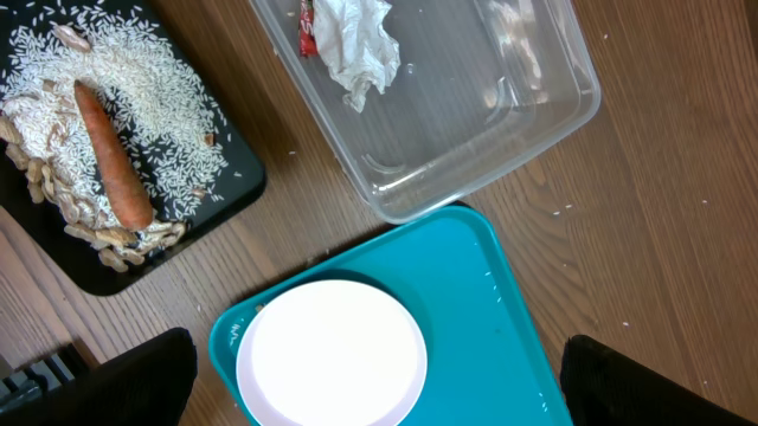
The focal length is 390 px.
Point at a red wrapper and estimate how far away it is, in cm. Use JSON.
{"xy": [309, 51], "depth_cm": 32.1}
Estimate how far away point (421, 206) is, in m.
0.36
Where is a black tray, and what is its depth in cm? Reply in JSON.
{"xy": [72, 253], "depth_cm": 33.2}
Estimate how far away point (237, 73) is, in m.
0.34
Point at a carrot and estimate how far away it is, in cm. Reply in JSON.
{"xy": [124, 189], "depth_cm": 31.1}
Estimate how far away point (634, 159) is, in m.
0.40
